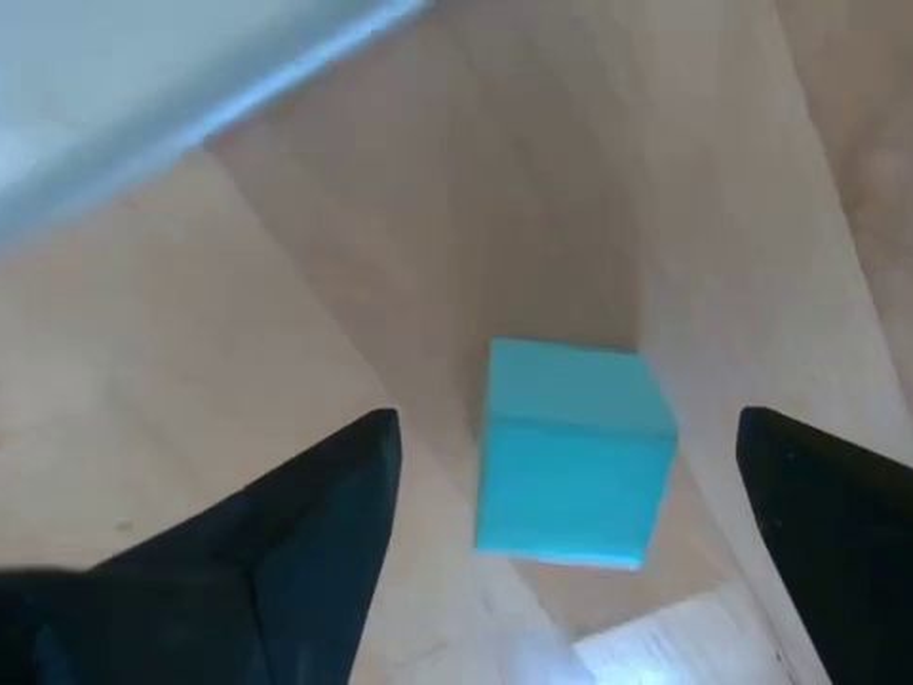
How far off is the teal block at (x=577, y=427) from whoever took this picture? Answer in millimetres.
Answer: Depth: 96 millimetres.
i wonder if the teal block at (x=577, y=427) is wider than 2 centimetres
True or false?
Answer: true
